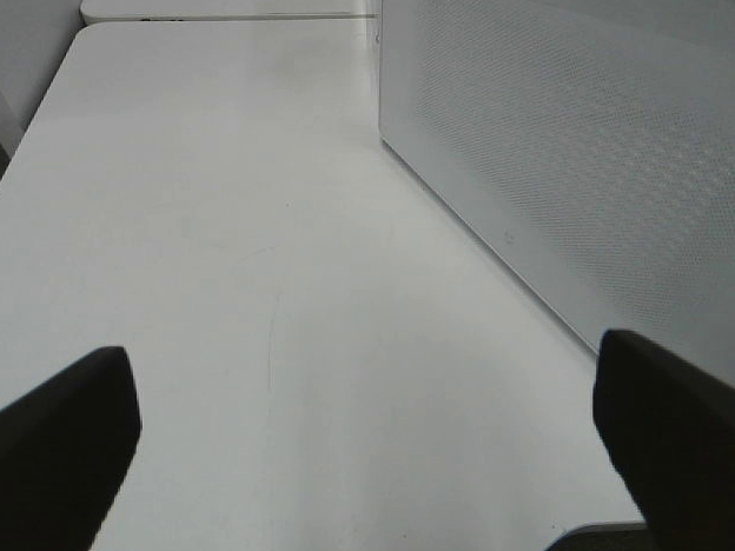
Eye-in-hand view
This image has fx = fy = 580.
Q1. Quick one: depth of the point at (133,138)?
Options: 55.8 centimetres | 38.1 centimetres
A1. 55.8 centimetres

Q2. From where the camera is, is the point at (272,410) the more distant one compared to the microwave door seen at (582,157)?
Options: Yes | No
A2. Yes

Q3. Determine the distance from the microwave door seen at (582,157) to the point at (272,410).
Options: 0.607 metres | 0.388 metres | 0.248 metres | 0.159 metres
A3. 0.248 metres

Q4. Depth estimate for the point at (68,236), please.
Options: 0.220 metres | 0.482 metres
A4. 0.482 metres

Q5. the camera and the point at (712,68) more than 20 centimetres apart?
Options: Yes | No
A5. Yes

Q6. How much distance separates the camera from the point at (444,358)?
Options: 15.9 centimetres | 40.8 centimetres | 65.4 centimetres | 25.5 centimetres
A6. 40.8 centimetres

